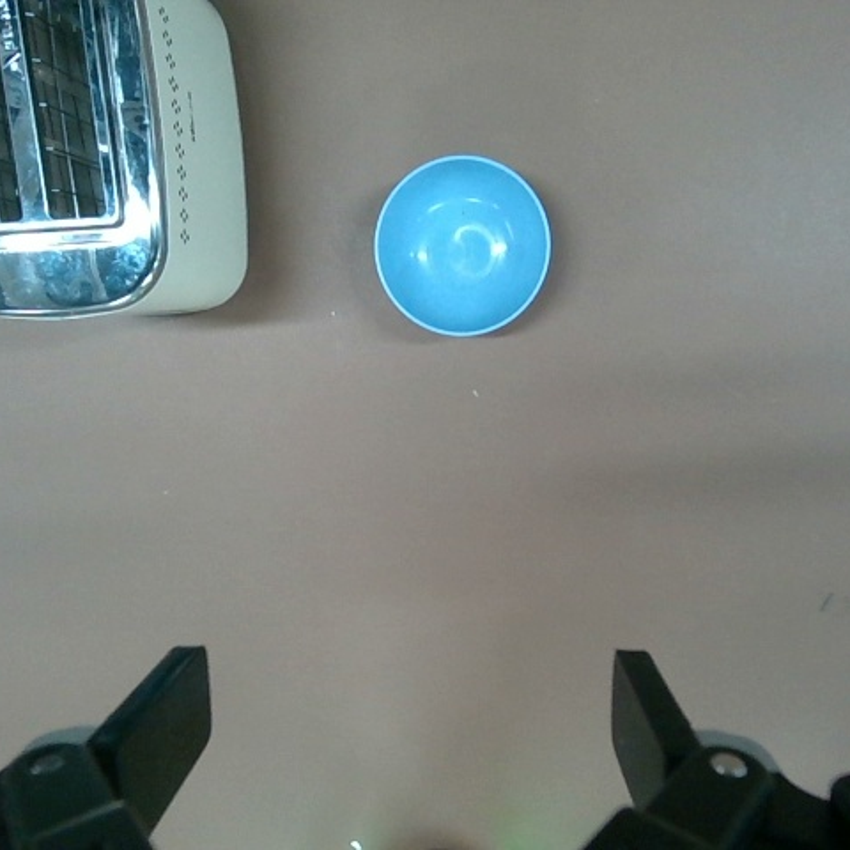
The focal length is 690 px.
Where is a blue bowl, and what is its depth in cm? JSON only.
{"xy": [461, 243], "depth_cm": 56.6}
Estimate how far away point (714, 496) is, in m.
0.611
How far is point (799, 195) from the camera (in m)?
0.561
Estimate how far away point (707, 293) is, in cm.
57.9
